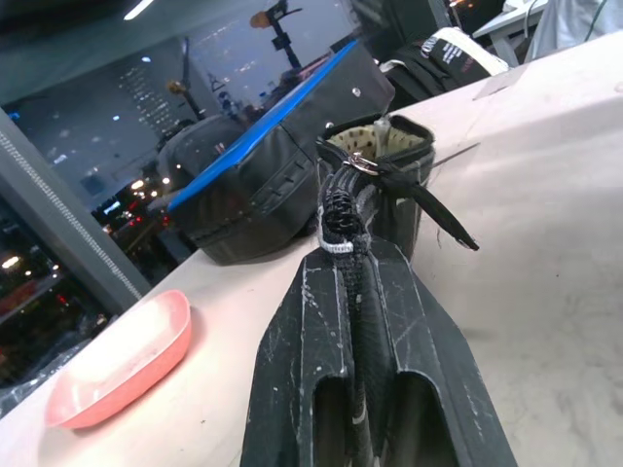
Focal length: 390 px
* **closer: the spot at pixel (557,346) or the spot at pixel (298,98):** spot at pixel (557,346)
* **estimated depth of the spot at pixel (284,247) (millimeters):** 466
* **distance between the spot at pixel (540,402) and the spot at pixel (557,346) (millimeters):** 30
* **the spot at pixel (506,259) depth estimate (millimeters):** 242
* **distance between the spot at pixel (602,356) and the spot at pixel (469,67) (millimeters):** 775
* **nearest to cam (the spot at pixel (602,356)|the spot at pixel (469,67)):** spot at pixel (602,356)
